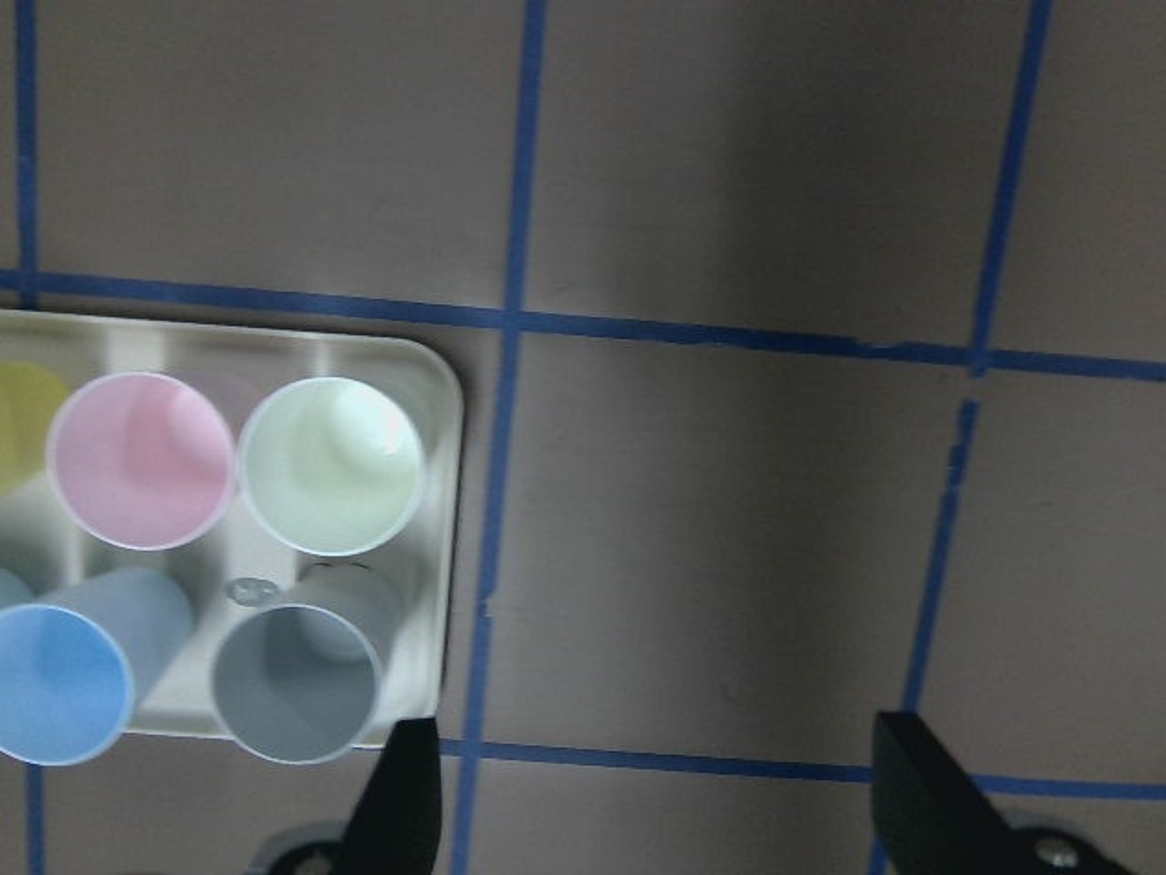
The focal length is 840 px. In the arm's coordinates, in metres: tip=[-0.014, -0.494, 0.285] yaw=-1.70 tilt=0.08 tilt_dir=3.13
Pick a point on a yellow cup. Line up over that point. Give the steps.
Yellow cup: at (33, 391)
Where the gripper would land: (606, 450)
Offset right in the picture ≈ -0.275 m
Offset up in the picture ≈ 0.039 m
Picture right, in the arm's axes = (cos(yaw), sin(yaw)) = (cos(-1.70), sin(-1.70)) = (-0.129, -0.992)
Picture up, in the arm's axes = (-sin(yaw), cos(yaw)) = (0.992, -0.129)
Move = offset right × picture right + offset up × picture up = -0.275 × (-0.129, -0.992) + 0.039 × (0.992, -0.129) = (0.074, 0.268) m
New position = tip + move = (-0.014, -0.494) + (0.074, 0.268) = (0.060, -0.226) m
Length of the move = √(0.074² + 0.268²) = 0.278 m
Lined up to begin with (within 0.02 m)? 0.278 ≥ 0.02, so no
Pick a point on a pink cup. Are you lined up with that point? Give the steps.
Pink cup: at (139, 454)
Where the gripper would land: (606, 450)
Offset right in the picture ≈ -0.213 m
Offset up in the picture ≈ 0.013 m
Picture right, in the arm's axes = (cos(yaw), sin(yaw)) = (cos(-1.70), sin(-1.70)) = (-0.129, -0.992)
Picture up, in the arm's axes = (-sin(yaw), cos(yaw)) = (0.992, -0.129)
Move = offset right × picture right + offset up × picture up = -0.213 × (-0.129, -0.992) + 0.013 × (0.992, -0.129) = (0.040, 0.210) m
New position = tip + move = (-0.014, -0.494) + (0.040, 0.210) = (0.026, -0.284) m
Length of the move = √(0.040² + 0.210²) = 0.214 m
Lined up (within 0.02 m)? 0.214 ≥ 0.02, so no
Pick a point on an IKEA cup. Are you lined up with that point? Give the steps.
IKEA cup: at (86, 648)
Where the gripper would land: (606, 450)
Offset right in the picture ≈ -0.251 m
Offset up in the picture ≈ -0.082 m
Picture right, in the arm's axes = (cos(yaw), sin(yaw)) = (cos(-1.70), sin(-1.70)) = (-0.129, -0.992)
Picture up, in the arm's axes = (-sin(yaw), cos(yaw)) = (0.992, -0.129)
Move = offset right × picture right + offset up × picture up = -0.251 × (-0.129, -0.992) + (-0.082) × (0.992, -0.129) = (-0.049, 0.260) m
New position = tip + move = (-0.014, -0.494) + (-0.049, 0.260) = (-0.063, -0.234) m
Length of the move = √((-0.049)² + 0.260²) = 0.265 m
Lined up (within 0.02 m)? 0.265 ≥ 0.02, so no
